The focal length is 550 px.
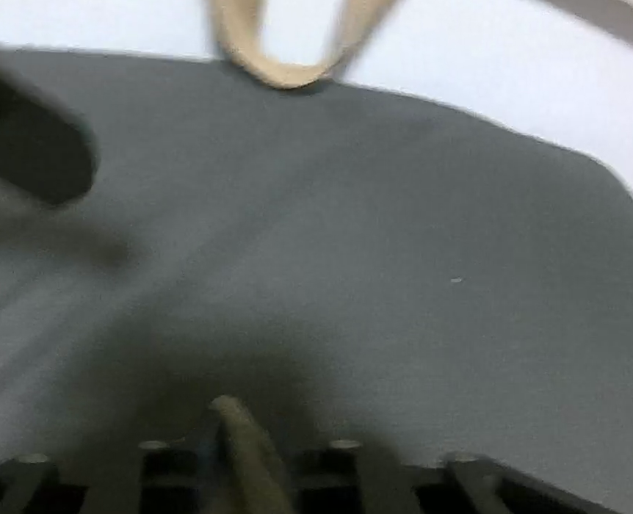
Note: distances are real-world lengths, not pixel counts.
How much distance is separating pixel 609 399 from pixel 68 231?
23.3 centimetres

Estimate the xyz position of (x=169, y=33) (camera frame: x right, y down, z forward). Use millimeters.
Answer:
(-96, -154, 341)

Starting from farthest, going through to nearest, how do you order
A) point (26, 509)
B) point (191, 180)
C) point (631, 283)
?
point (631, 283) > point (191, 180) > point (26, 509)

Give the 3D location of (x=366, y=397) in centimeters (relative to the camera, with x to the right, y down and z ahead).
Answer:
(1.7, 4.6, 17.7)

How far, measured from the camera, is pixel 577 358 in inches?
8.67

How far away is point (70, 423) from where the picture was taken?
0.463 feet

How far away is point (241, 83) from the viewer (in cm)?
30.9

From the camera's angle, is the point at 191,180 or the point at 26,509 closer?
the point at 26,509

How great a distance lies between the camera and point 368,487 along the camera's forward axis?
7.8 centimetres

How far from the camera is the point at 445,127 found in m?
0.341

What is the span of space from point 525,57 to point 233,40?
228 millimetres

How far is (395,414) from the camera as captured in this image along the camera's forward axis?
0.577ft

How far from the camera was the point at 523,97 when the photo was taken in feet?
1.352

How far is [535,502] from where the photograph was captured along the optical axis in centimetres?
7.5

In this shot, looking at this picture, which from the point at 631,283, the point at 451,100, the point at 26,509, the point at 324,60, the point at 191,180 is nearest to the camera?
the point at 26,509

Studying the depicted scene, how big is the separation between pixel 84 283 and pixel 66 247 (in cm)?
1.9

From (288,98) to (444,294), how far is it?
0.154 m

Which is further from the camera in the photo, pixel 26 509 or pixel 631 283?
pixel 631 283

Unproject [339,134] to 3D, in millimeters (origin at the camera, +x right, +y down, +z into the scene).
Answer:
(13, -67, 295)

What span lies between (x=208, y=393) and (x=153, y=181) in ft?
0.346

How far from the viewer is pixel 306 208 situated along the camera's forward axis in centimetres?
23.9

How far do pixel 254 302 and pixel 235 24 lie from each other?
0.205m
